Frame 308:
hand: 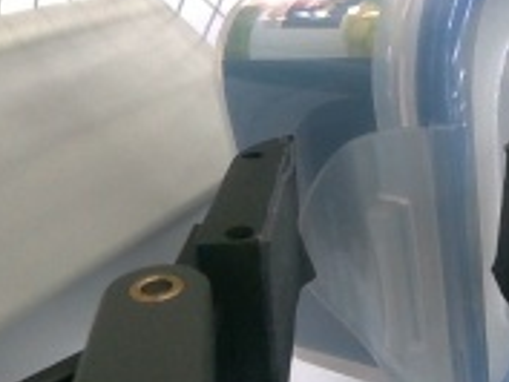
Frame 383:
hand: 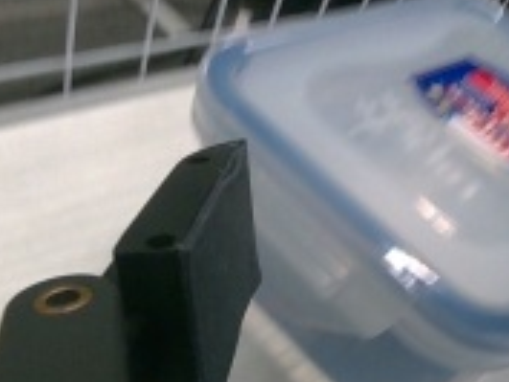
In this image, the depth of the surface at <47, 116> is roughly 483 millimeters.
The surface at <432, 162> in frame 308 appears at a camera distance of 109 millimeters.
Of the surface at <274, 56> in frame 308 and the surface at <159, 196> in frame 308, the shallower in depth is the surface at <274, 56> in frame 308.
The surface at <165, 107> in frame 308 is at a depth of 381 millimeters.
